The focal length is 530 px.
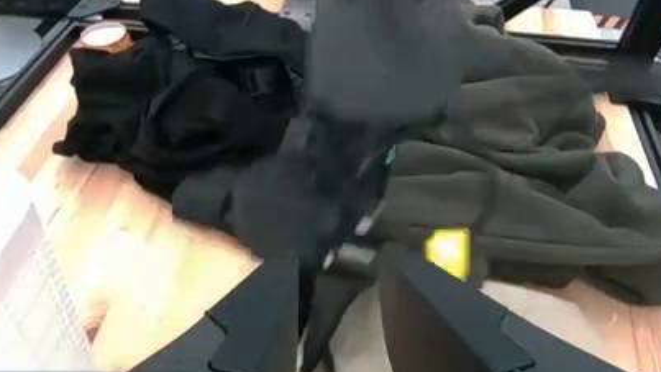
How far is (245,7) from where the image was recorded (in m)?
0.557

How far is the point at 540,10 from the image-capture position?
0.777 meters

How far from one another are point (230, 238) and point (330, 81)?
1.036 ft

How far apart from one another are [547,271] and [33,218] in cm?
38.8

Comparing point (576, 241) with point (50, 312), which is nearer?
point (50, 312)

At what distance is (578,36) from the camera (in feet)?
2.393

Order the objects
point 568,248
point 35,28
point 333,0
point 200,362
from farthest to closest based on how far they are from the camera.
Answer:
point 35,28, point 568,248, point 333,0, point 200,362

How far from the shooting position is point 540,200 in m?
0.426

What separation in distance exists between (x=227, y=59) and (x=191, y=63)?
0.036 meters

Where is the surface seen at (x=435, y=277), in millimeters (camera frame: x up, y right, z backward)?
(-15, 17, -89)

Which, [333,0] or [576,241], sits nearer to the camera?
[333,0]

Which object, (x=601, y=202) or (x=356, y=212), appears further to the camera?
(x=601, y=202)

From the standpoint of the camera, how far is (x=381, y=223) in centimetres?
44.5

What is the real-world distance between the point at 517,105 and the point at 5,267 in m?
0.401

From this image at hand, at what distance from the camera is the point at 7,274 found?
23.1cm

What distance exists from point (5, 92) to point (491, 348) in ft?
2.344

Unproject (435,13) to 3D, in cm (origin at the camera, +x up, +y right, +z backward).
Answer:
(7.1, 4.3, -22.1)

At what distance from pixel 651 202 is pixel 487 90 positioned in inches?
6.03

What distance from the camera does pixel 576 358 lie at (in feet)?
0.213

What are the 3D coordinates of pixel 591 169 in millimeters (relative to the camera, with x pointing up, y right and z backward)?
(13, 207, -437)

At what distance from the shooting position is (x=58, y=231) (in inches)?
19.73

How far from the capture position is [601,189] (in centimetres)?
42.2

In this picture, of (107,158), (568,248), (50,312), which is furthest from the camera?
(107,158)
